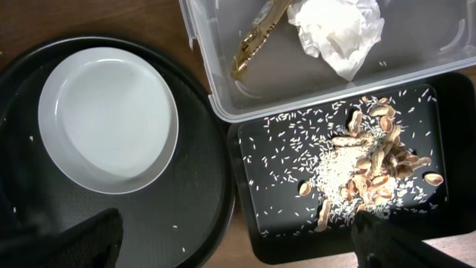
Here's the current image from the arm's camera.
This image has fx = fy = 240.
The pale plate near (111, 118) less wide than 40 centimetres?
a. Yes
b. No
a
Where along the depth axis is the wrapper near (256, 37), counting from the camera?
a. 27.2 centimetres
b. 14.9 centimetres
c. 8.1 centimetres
a
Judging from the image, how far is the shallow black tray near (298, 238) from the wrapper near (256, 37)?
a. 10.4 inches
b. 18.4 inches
a
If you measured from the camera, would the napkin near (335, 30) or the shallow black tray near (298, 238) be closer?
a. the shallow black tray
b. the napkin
b
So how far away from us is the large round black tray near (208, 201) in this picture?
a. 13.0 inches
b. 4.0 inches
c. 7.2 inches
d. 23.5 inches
a
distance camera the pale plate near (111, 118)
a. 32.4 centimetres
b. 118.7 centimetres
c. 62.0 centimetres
a
